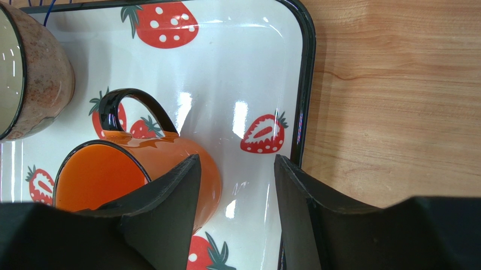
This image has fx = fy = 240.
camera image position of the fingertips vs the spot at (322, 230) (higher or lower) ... higher
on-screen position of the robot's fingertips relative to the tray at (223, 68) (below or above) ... below
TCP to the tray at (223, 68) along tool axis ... 3 in
